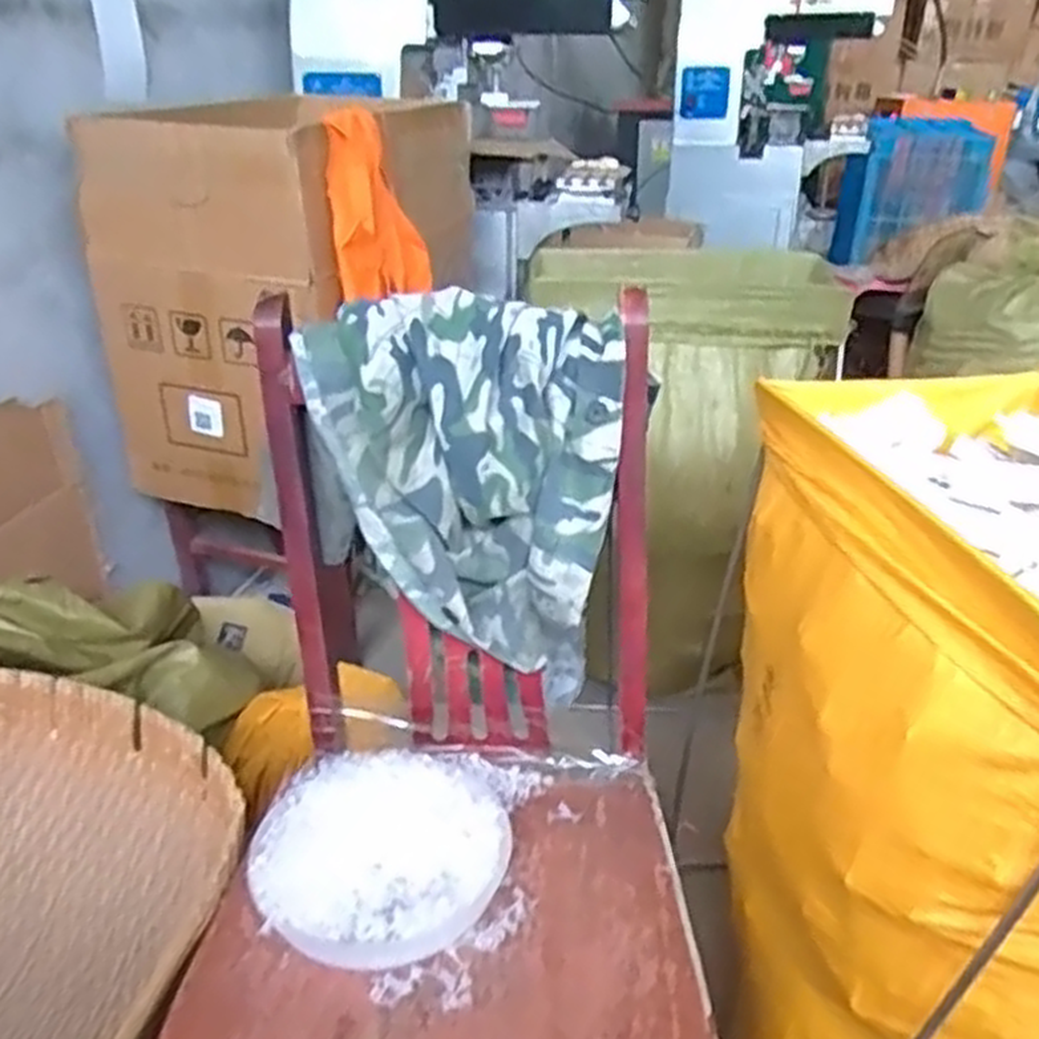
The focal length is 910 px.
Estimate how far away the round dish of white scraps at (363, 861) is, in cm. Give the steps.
Opposite edges: (246, 861), (510, 859)
Actual span ≈ 23.7 cm
Span in pixels = √((510 − 246)² + (861 − 859)²) = 264 px
Depth = focal length × actual span / span in pixels = 910 × 23.7 / 264 = 81.7 cm
